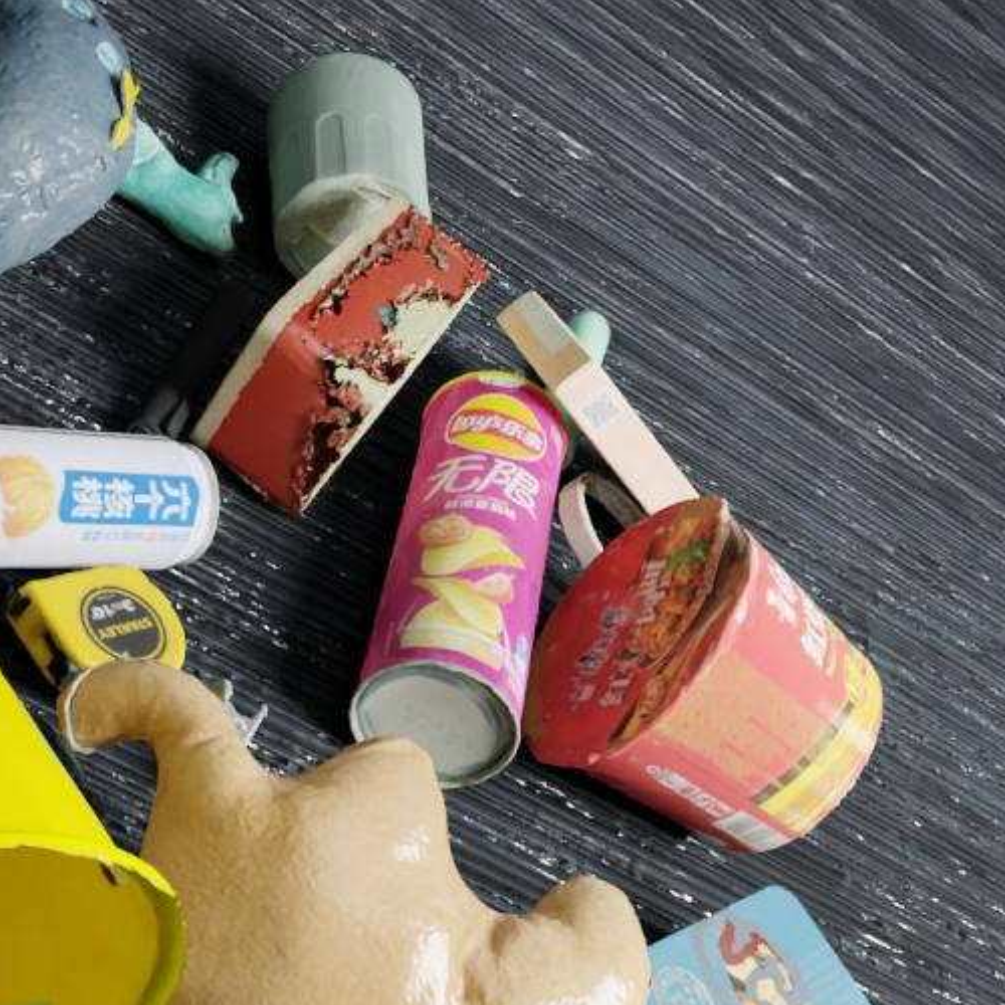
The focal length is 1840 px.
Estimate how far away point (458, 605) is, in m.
0.777
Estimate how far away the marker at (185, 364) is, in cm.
82.9
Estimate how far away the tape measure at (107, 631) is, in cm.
68.2
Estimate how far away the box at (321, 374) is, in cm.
84.8
